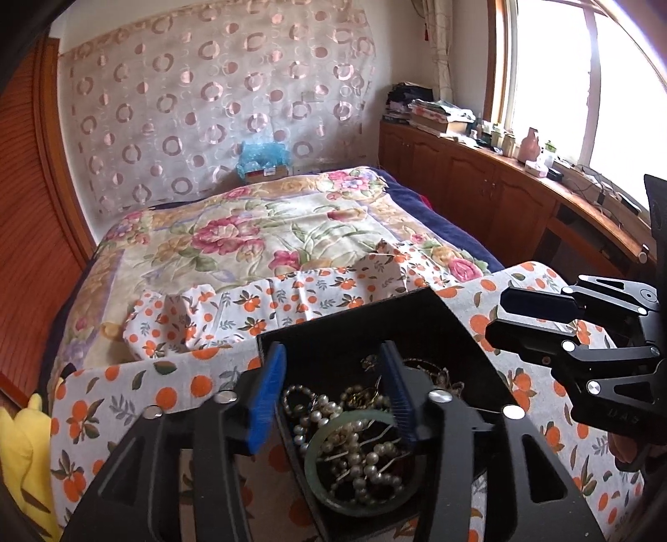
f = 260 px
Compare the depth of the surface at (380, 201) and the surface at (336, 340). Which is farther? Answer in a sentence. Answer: Of the surface at (380, 201) and the surface at (336, 340), the one sitting further away is the surface at (380, 201).
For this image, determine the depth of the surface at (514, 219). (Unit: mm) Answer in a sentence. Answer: The estimated depth of the surface at (514, 219) from the camera is 1063 millimetres.
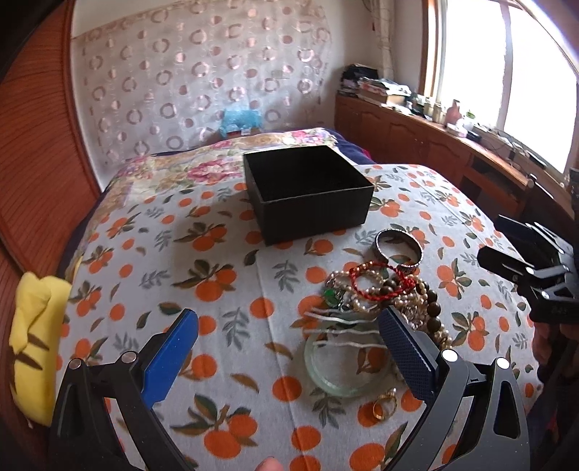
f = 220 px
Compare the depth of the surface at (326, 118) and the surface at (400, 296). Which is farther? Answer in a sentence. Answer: Of the surface at (326, 118) and the surface at (400, 296), the one sitting further away is the surface at (326, 118).
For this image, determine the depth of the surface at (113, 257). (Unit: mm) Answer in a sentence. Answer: The estimated depth of the surface at (113, 257) from the camera is 226 millimetres.
